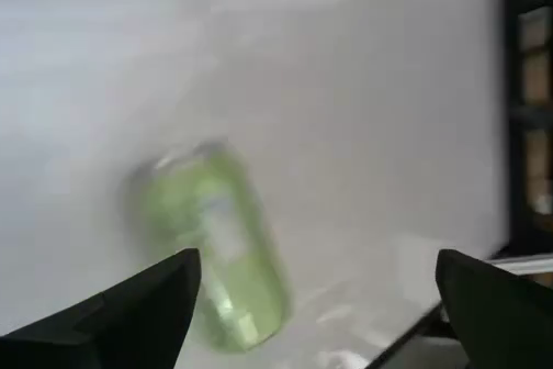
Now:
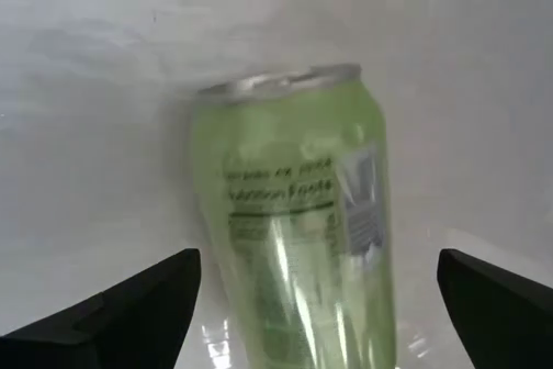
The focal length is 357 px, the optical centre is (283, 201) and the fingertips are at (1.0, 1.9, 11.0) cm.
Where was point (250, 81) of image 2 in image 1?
[165, 160]
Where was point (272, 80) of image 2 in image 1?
[176, 158]
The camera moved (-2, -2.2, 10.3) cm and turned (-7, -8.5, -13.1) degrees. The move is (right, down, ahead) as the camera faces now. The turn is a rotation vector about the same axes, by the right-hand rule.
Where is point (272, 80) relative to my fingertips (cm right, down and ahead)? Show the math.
Same point in image 1: (176, 158)
Lens distortion: small
With the camera's turn undone = (176, 158) rotated by (7, 8.5, 13.1) degrees = (247, 98)
Parallax in x = 247 - 272 = -25 px
Pixels from centre = 247 - 283 = -36 px
Depth = (focal length * move right - pixels from centre * move ahead) / parallax = (357 * (-2) - (-36) * 10.3) / (-25) = (-714 - (-370.8)) / (-25) = -343.2 / (-25) = 13.7 cm
Right of the camera = (x - centre x) * depth / focal length = (272 - 283) * 13.7 / 357 = -0.4 cm
Down from the camera = (y - centre y) * depth / focal length = (80 - 201) * 13.7 / 357 = -4.6 cm
From the fingertips = (right, down, depth) - fingertips = (-0.4, -4.6, 13.7) - (1.0, 1.9, 11.0) = (-1.4, -6.5, 2.7) cm
Would the fingertips close on that exact spot? no
